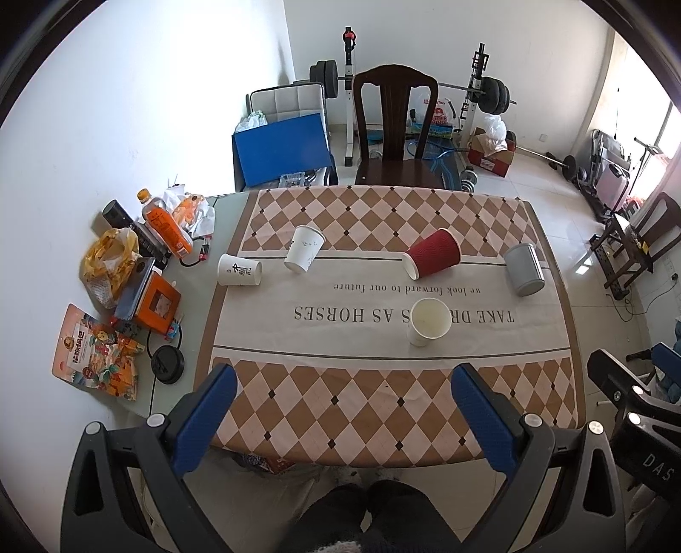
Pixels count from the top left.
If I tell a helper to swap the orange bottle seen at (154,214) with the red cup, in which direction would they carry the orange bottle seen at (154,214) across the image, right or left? Right.
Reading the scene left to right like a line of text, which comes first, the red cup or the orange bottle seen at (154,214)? The orange bottle.
